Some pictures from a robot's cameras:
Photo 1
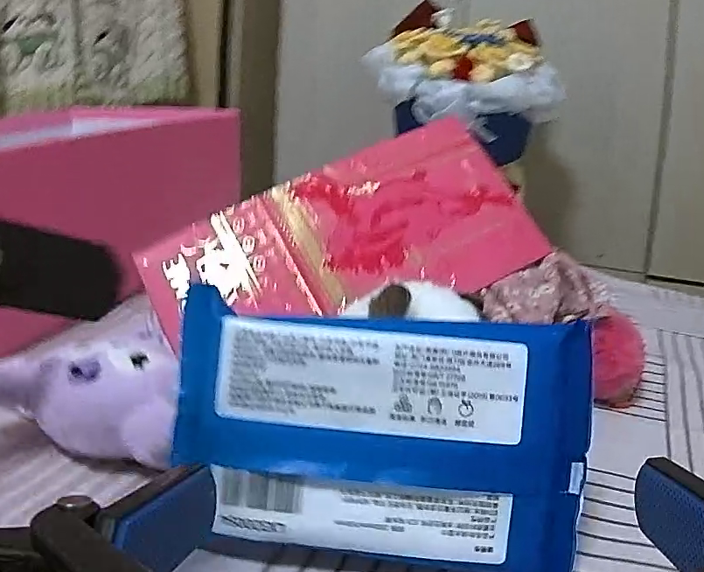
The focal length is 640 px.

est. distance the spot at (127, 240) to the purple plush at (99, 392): 195 mm
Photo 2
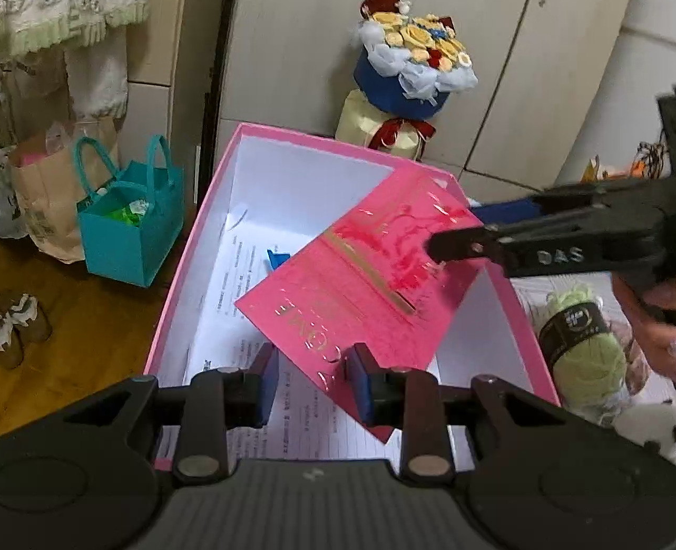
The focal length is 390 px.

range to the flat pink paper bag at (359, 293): 188 mm
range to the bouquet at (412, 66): 623 mm
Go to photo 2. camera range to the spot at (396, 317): 190 mm
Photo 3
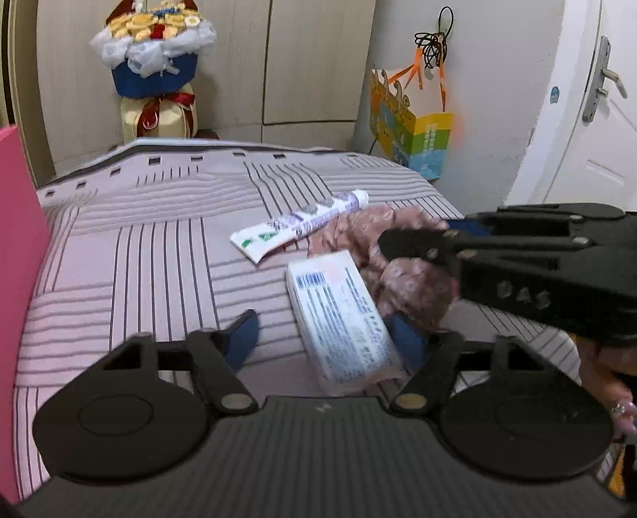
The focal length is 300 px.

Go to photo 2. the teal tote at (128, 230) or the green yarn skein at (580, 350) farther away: the teal tote
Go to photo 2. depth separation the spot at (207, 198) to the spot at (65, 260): 647 mm
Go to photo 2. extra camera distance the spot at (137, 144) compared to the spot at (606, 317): 584 mm
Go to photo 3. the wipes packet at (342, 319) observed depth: 148 mm
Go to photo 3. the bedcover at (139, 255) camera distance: 191 mm
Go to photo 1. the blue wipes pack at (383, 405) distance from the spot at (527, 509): 52 mm
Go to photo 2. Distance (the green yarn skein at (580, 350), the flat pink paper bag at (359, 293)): 251 mm
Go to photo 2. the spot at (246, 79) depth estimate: 861 mm
